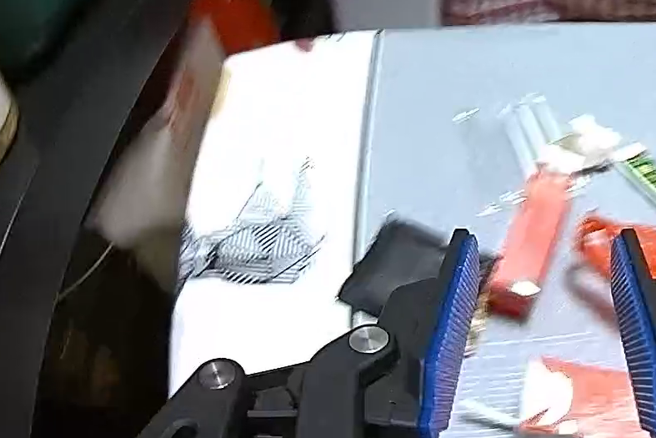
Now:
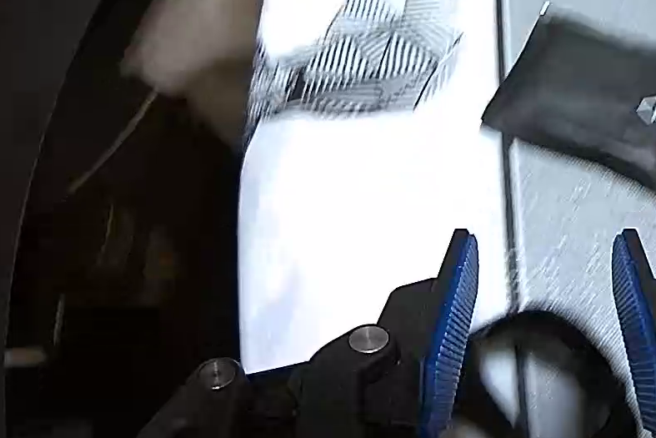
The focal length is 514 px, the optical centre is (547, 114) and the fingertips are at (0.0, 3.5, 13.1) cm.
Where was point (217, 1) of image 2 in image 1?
[158, 181]
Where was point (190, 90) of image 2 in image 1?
[136, 246]
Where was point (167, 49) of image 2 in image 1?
[120, 214]
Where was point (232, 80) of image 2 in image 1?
[166, 243]
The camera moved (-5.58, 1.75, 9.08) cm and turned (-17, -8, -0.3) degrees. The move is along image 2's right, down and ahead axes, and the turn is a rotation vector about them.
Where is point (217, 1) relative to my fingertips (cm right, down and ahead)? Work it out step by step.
In image 1: (158, 181)
Lens distortion: too large to triangulate
Depth by eye ≈ 23.5 cm
Right of the camera ≈ -18.1 cm
Down from the camera ≈ -6.2 cm
From the fingertips = (right, down, depth) - fingertips = (-18.1, -6.2, 23.5) - (0.0, 3.5, 13.1) = (-18.1, -9.7, 10.4) cm
Between the fingers? no
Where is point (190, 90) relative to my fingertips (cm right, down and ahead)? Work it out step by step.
In image 1: (136, 246)
Lens distortion: too large to triangulate
Depth by eye ≈ 22.9 cm
Right of the camera ≈ -19.3 cm
Down from the camera ≈ -1.3 cm
From the fingertips = (right, down, depth) - fingertips = (-19.3, -1.3, 22.9) - (0.0, 3.5, 13.1) = (-19.3, -4.8, 9.8) cm
Between the fingers? no
